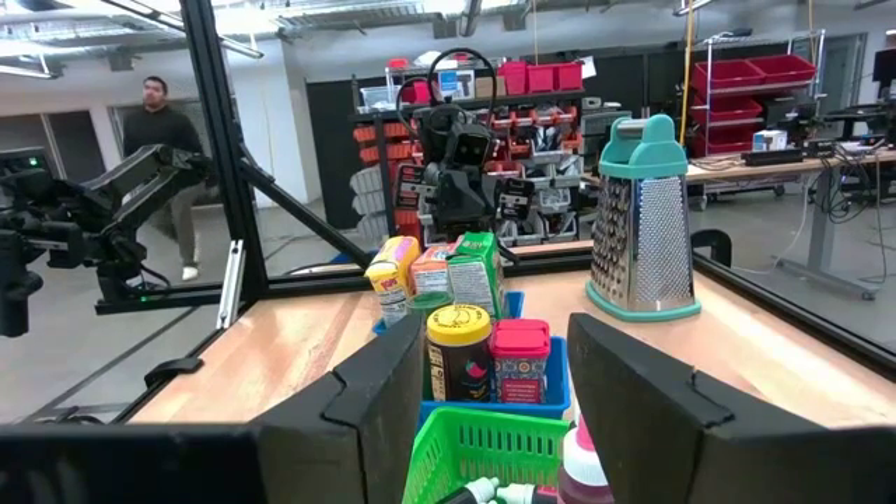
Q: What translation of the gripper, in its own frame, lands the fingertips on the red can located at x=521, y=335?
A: right by 0.05 metres, down by 0.13 metres, forward by 0.22 metres
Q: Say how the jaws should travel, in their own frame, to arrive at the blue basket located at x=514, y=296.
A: right by 0.06 metres, down by 0.18 metres, forward by 0.39 metres
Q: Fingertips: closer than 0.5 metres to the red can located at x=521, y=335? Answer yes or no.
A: yes
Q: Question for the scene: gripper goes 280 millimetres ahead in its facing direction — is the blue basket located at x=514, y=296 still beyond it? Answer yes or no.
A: yes
